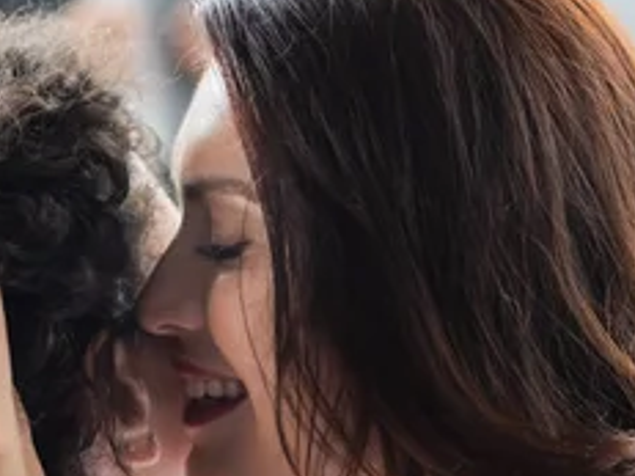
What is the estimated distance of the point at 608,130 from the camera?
3.38 ft

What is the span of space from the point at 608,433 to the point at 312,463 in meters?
0.15

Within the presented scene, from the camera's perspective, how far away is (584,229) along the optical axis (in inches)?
39.9

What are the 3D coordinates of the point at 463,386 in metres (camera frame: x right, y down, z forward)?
(0.07, 0.07, 0.97)

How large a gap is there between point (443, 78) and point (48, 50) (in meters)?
0.22

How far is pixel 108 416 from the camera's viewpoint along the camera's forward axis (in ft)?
3.57

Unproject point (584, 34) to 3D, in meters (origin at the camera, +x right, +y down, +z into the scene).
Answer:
(0.13, -0.10, 1.04)

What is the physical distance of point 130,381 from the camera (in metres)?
1.11

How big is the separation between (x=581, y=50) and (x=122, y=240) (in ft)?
0.79

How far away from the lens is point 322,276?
1.00m

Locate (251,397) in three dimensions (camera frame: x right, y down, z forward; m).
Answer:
(-0.03, 0.08, 1.13)

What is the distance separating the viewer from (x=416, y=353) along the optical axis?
3.23 feet

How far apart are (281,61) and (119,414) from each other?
21 cm

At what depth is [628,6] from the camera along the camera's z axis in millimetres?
2646

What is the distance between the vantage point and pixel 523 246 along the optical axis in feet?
3.25

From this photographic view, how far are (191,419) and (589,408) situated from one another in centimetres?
28

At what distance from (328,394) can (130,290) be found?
0.40ft

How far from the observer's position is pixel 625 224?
3.35ft
